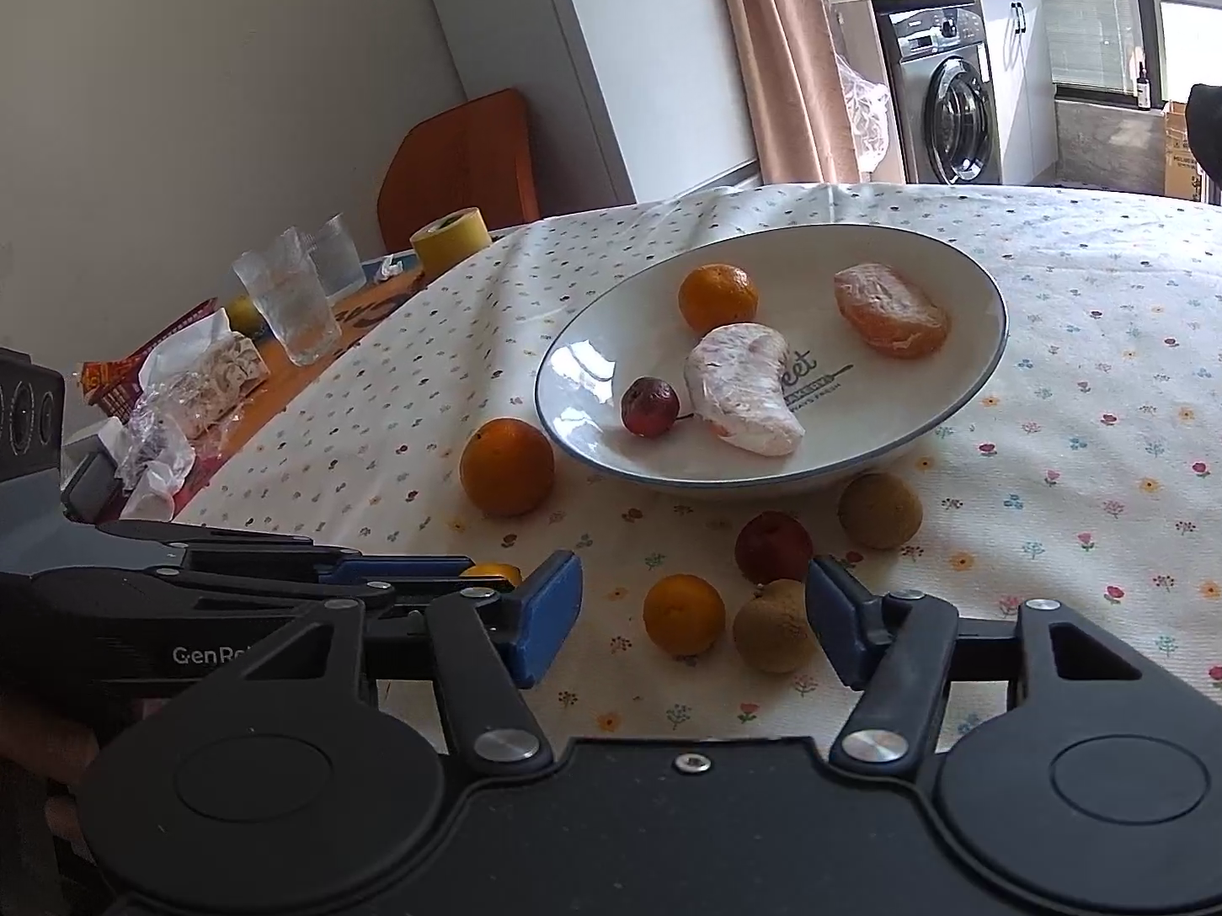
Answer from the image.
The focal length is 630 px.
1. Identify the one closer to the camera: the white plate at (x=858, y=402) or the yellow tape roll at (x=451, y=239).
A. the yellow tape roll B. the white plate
B. the white plate
